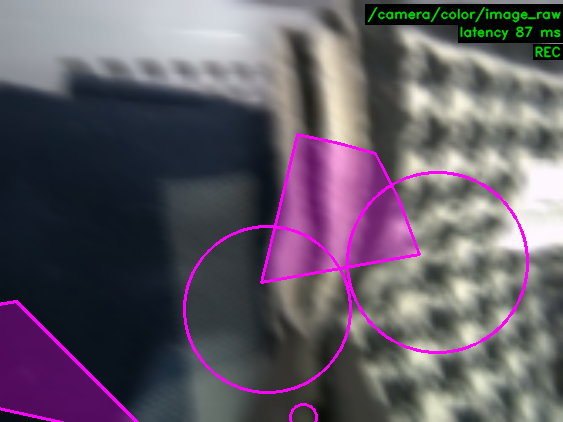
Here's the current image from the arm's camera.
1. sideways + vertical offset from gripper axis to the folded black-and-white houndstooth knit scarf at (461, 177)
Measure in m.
right 0.055 meters, then up 0.046 meters
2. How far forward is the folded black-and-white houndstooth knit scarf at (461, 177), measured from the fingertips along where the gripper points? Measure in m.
0.023 meters
